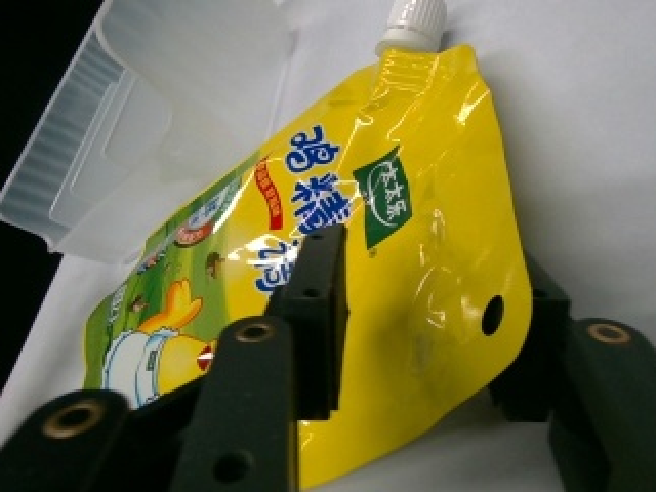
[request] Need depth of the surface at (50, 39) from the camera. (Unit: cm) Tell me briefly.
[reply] About 117.7 cm.
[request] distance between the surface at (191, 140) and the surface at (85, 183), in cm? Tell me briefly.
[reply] Just about 10.4 cm.
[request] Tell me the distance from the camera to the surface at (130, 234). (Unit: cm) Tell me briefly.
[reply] About 30.4 cm.
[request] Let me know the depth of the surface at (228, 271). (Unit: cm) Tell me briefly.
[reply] Around 16.4 cm.
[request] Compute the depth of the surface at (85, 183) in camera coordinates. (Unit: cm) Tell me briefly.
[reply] 27.6 cm from the camera.
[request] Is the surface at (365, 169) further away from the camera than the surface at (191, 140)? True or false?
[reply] false
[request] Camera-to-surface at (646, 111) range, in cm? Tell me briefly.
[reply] Close to 9.4 cm.
